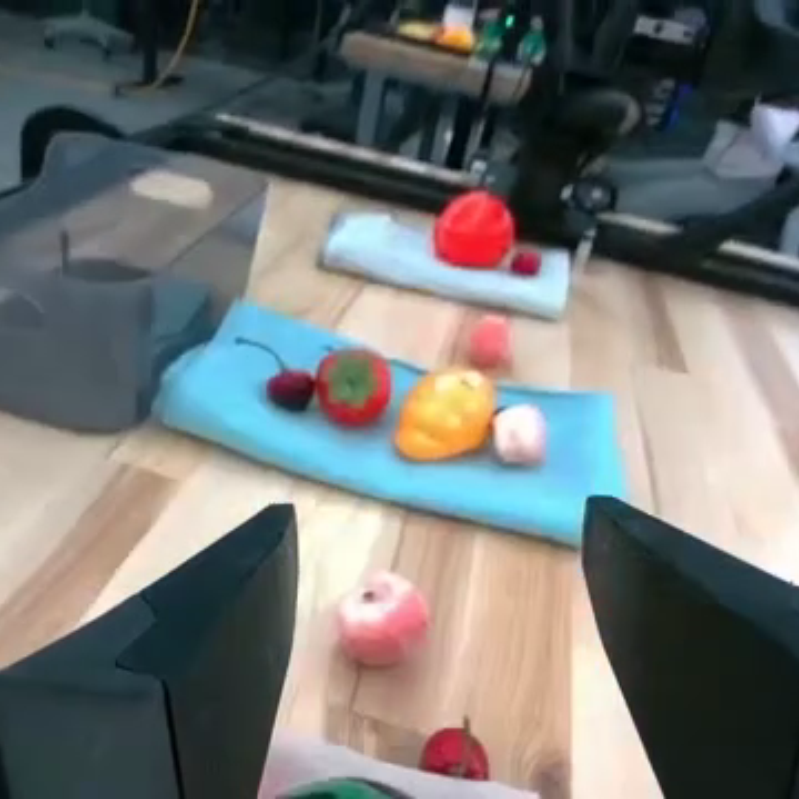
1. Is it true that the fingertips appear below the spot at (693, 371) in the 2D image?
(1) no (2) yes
2
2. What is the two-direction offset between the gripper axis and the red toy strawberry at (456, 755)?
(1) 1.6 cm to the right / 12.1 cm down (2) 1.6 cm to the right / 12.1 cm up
1
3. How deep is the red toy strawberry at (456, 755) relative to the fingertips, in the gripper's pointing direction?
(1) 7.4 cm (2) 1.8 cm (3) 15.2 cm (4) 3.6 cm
1
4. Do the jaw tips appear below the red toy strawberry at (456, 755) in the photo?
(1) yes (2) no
2
